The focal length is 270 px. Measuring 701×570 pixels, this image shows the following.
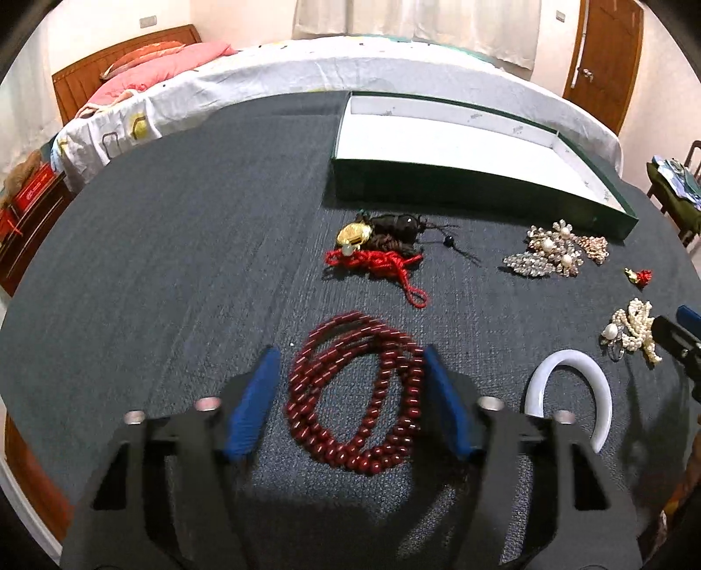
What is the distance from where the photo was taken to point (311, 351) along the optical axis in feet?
0.41

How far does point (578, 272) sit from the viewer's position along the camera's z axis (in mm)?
157

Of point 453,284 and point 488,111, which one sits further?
point 488,111

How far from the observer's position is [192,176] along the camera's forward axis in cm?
22.9

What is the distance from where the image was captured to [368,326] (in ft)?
0.42

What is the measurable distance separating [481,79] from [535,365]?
1.928 ft

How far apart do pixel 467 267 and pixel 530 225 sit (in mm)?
91

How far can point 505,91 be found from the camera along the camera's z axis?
40.7 cm

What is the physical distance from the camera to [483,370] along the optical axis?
0.390ft

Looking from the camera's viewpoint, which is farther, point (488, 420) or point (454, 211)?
point (454, 211)

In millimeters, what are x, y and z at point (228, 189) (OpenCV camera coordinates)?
(-108, -83, 210)

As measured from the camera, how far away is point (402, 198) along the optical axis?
19.0 cm

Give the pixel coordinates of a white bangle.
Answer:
(569, 390)

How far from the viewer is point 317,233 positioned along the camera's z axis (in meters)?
0.17

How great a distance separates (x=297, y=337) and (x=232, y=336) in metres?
0.04

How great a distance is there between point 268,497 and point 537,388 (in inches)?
5.26

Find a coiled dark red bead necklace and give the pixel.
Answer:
[355, 394]

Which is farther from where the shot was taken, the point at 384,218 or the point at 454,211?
the point at 454,211

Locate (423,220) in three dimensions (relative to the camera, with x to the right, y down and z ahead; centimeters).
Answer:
(5.1, -4.4, 18.2)
